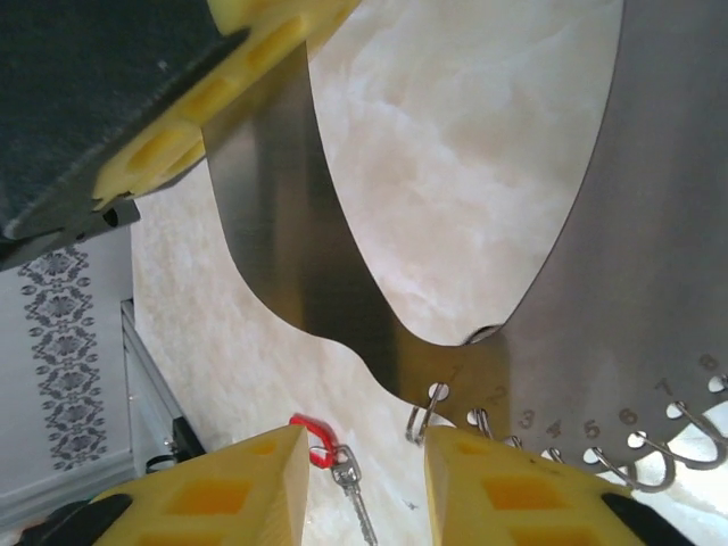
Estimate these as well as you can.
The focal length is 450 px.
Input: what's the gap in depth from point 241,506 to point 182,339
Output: 0.356 metres.
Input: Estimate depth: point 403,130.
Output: 0.170 metres.
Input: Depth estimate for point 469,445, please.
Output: 0.080 metres.
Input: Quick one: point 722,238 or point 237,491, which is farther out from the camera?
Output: Point 722,238.
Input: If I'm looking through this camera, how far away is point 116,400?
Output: 0.659 metres.
